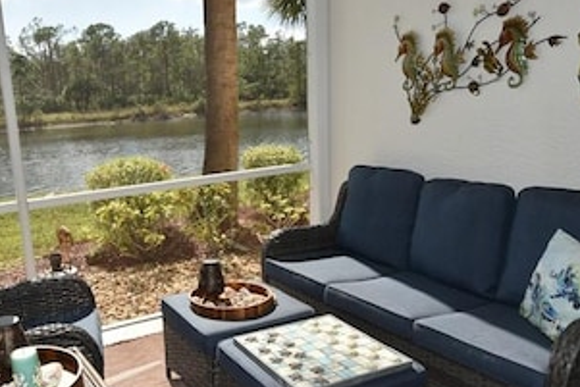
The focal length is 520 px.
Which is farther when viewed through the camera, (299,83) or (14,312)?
(299,83)

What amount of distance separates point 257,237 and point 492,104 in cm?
227

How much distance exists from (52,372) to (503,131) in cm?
259

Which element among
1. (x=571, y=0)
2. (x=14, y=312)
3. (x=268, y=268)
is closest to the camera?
(x=14, y=312)

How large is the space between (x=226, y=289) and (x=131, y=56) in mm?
1825

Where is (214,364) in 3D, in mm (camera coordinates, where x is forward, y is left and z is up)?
(2242, 339, -748)

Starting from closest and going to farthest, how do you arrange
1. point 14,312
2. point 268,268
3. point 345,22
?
point 14,312, point 268,268, point 345,22

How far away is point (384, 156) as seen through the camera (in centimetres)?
381

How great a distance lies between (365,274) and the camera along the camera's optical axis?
310 cm

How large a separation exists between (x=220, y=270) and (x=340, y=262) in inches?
37.9

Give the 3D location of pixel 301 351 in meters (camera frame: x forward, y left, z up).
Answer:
(2.10, -0.03, -0.63)

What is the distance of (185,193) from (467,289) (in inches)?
89.6

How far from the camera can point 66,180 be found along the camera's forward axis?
3232 mm

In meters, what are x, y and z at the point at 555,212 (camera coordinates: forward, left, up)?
(2.62, -1.16, -0.09)

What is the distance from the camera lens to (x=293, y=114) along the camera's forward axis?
4.34 meters

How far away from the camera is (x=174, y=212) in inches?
165

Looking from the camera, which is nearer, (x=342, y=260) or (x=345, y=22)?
(x=342, y=260)

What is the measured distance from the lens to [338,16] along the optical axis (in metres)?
4.03

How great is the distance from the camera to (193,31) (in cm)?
390

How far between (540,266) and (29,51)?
293 cm

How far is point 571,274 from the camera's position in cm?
235

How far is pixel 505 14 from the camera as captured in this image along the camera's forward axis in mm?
3052
